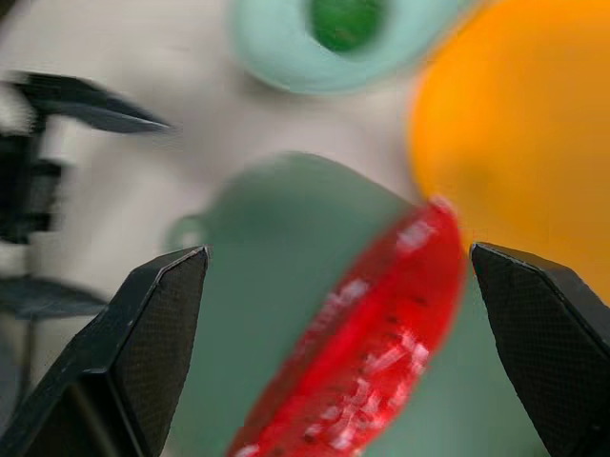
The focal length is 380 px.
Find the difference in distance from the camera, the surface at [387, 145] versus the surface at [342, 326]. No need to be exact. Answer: 89 millimetres.
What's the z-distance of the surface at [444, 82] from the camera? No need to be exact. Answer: 231 millimetres.
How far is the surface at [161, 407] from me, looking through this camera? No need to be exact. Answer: 70 millimetres.
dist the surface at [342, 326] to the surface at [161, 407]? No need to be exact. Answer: 92 millimetres.
